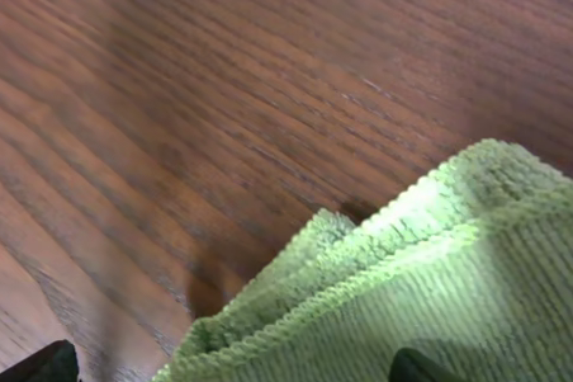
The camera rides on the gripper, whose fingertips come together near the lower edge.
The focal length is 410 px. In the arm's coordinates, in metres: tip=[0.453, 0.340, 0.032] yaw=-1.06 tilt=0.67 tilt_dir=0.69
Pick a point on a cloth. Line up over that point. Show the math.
Cloth: pixel (484, 274)
Spot straight below the gripper: (233, 375)
Gap right in the image ≈ 0.057 m
Gap up in the image ≈ 0.023 m
Image right, in the arm's axes = (cos(yaw), sin(yaw)) = (cos(-1.06), sin(-1.06)) = (0.489, -0.872)
Image up, in the arm's axes = (-sin(yaw), cos(yaw)) = (0.872, 0.489)
Move = gap right × image right + gap up × image up = 0.057 × (0.489, -0.872) + 0.023 × (0.872, 0.489) = (0.048, -0.038) m
Goal = tip + move = (0.453, 0.340) + (0.048, -0.038) = (0.501, 0.302) m
Distance to move = √(0.048² + (-0.038)²) = 0.061 m
Lined up to begin with (within 0.02 m)? 0.061 ≥ 0.02, so no
